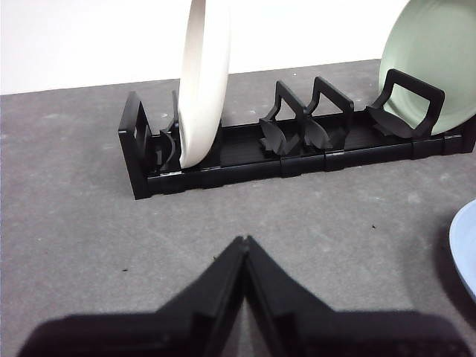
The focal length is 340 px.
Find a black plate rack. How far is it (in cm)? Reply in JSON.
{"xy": [271, 148], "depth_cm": 40.7}
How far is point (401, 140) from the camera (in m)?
0.415
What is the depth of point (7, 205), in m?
0.356
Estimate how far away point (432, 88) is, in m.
0.382
